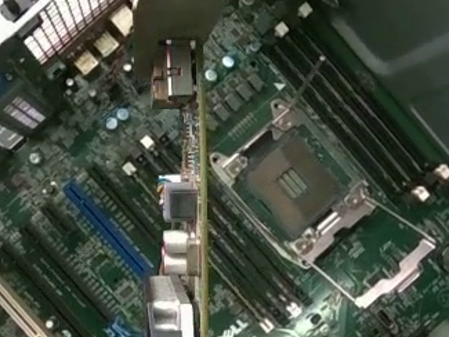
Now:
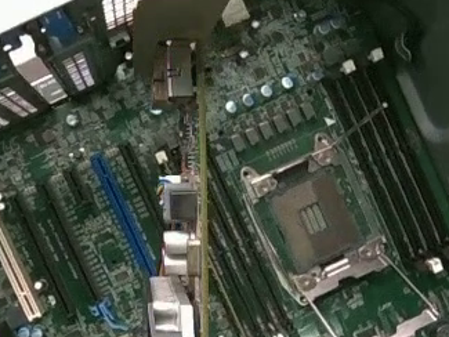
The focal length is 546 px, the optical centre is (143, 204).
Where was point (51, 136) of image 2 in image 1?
[20, 178]
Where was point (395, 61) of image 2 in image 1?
[325, 10]
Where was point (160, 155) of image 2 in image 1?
[128, 166]
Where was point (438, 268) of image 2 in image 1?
[425, 195]
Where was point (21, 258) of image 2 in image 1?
[26, 303]
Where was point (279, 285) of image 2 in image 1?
[278, 255]
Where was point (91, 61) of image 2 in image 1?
[32, 100]
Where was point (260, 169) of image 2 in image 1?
[227, 151]
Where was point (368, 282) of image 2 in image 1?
[362, 228]
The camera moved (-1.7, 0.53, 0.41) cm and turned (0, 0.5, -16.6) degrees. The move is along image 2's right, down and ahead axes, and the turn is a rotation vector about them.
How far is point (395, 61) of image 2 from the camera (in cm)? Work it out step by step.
In image 1: (325, 10)
Lens distortion: small
Without the rotation = (325, 10) rotated by (0, -0.5, 16.6) degrees = (367, 70)
Parallax in x = 367 - 395 = -28 px
Pixels from centre = 367 - 143 = 224 px
Depth = (focal length × move right - pixels from centre × move ahead) / parallax = (546 × (-1.7) - 224 × 0.41) / (-28) = (-928.2 - 91.84) / (-28) = -1020.04 / (-28) = 36.4 cm
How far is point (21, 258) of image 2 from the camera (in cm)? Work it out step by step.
In image 1: (26, 303)
Lens distortion: small
Without the rotation = (26, 303) rotated by (0, -0.5, 16.6) degrees = (-2, 265)
Parallax in x = -2 - 21 = -23 px
Pixels from centre = -2 - 143 = -145 px
Depth = (focal length × move right - pixels from centre × move ahead) / parallax = (546 × (-1.7) - (-145) × 0.41) / (-23) = (-928.2 - (-59.45)) / (-23) = -868.75 / (-23) = 37.8 cm
